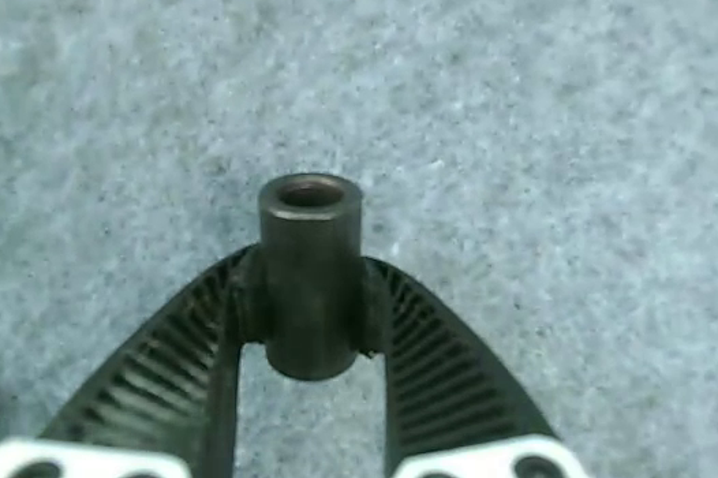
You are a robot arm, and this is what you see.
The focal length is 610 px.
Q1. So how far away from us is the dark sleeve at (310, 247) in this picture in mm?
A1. approx. 104 mm

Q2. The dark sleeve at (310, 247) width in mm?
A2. approx. 17 mm

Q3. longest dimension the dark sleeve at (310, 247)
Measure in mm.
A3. approx. 39 mm

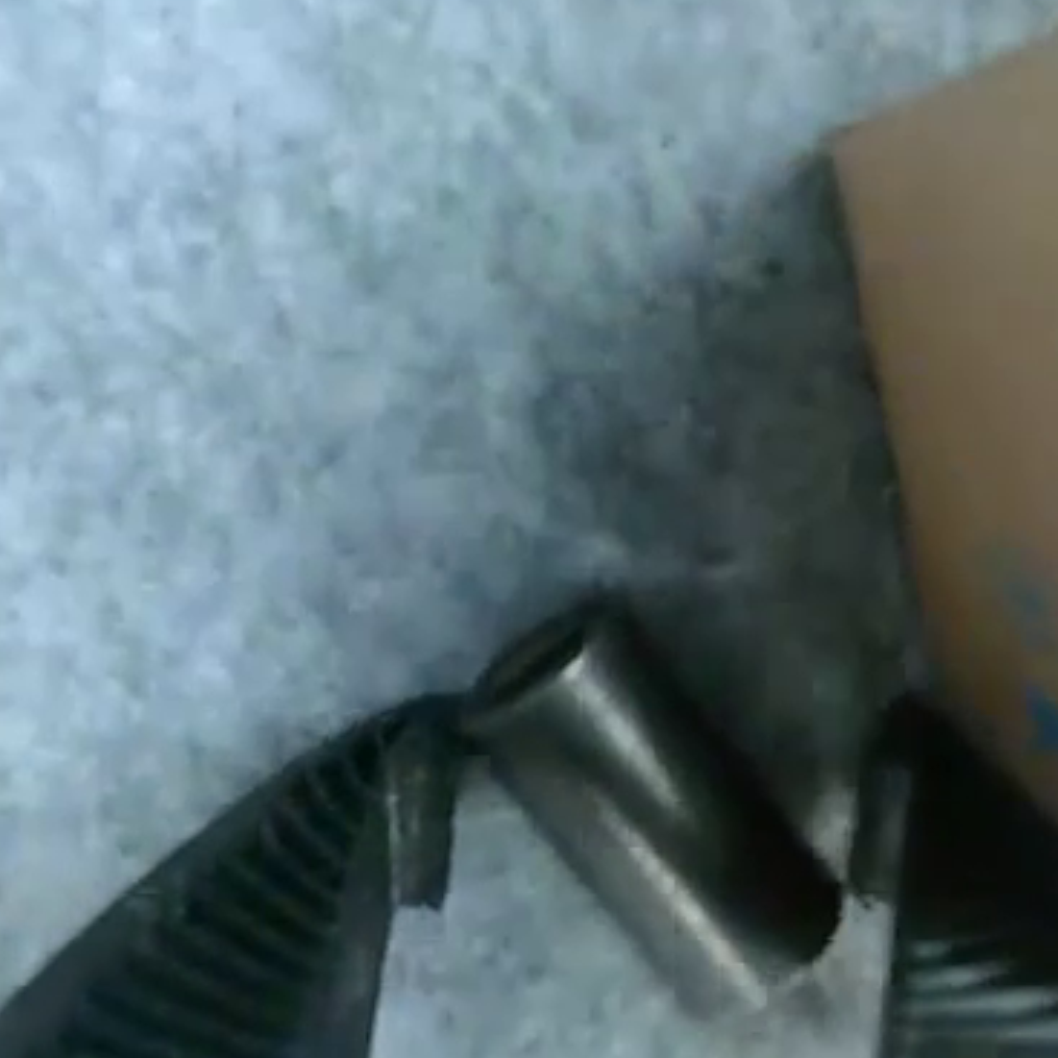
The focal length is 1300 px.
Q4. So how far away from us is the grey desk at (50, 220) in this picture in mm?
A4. approx. 107 mm

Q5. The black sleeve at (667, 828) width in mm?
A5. approx. 16 mm

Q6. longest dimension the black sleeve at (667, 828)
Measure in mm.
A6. approx. 34 mm

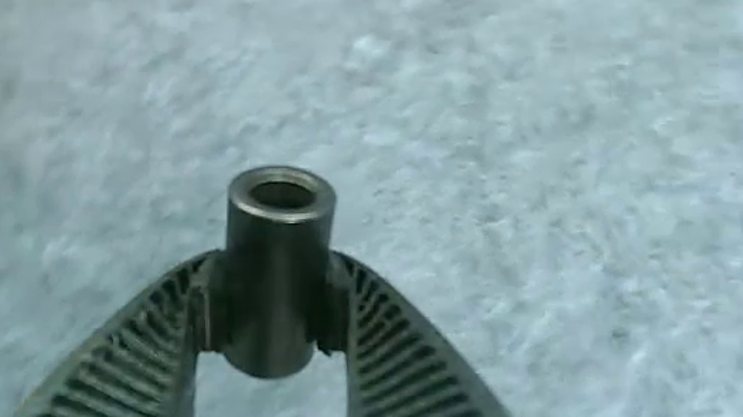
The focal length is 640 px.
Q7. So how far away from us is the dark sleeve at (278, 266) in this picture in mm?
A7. approx. 108 mm

